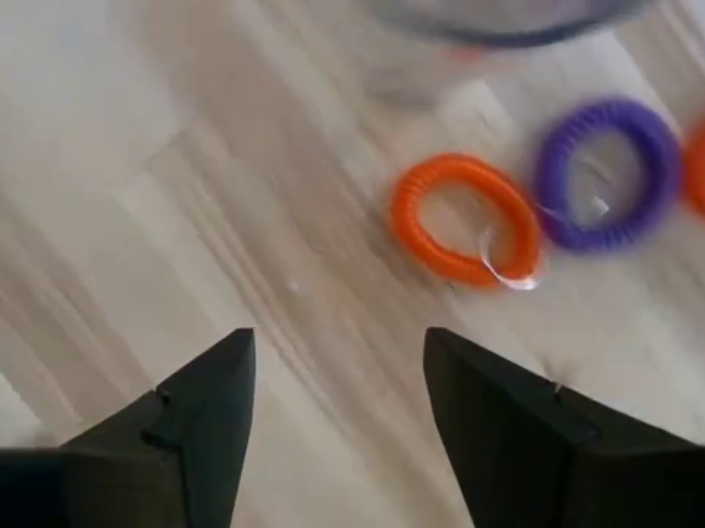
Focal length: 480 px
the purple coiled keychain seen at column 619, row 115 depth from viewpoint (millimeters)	165
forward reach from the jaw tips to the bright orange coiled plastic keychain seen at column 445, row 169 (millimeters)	76
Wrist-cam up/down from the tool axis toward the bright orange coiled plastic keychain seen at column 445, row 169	up
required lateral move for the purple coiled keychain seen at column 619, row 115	right
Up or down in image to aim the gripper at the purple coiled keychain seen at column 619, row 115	up
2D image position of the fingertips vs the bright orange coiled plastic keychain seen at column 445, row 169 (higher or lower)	lower
